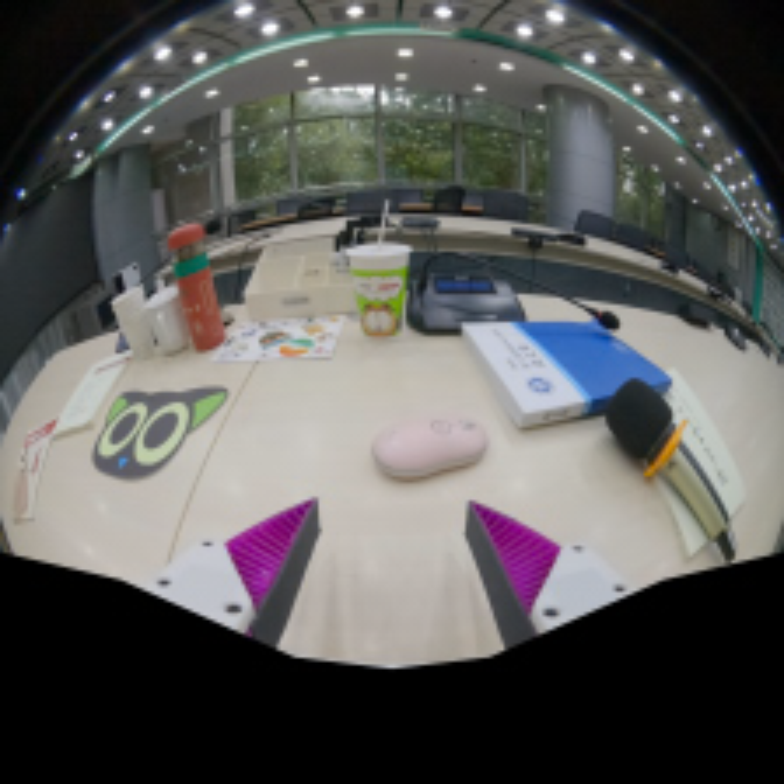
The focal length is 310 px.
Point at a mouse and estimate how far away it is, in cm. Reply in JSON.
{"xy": [421, 446], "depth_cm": 25.2}
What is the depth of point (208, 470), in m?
0.260
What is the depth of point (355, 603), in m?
0.171
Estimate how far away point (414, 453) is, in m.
0.249
